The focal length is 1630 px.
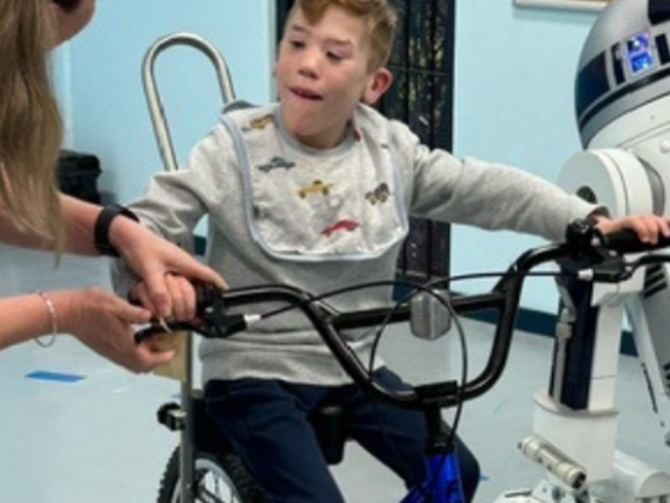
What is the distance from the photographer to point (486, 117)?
18.5 ft

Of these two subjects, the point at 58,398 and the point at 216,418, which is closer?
the point at 216,418

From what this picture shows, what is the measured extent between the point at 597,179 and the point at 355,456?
1.33 m

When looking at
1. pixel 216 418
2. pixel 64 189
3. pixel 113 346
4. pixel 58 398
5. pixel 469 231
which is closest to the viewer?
pixel 113 346

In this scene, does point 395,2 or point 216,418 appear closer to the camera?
point 216,418

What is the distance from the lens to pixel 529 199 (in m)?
2.60

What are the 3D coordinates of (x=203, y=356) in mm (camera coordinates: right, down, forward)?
(-206, 166, 2571)

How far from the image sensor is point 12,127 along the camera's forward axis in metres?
1.69

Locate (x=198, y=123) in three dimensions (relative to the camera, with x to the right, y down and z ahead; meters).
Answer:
(-0.58, -0.55, 6.94)

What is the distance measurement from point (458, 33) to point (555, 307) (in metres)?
1.02

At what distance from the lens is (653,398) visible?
11.0ft

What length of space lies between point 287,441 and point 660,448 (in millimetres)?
2212

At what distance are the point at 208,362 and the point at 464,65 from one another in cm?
329

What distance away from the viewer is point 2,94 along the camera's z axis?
1.68 meters

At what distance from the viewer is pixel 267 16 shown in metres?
6.49

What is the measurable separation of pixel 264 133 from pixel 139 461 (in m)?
1.88

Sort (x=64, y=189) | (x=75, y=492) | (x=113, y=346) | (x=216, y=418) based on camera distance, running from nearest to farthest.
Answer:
1. (x=113, y=346)
2. (x=216, y=418)
3. (x=75, y=492)
4. (x=64, y=189)

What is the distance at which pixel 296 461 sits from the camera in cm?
242

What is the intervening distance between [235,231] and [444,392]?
1.86ft

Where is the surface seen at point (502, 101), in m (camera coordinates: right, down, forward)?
(0.57, -0.51, 5.58)

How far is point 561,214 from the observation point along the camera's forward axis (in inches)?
102

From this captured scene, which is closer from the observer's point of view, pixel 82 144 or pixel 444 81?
pixel 444 81

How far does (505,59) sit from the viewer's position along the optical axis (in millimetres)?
5550
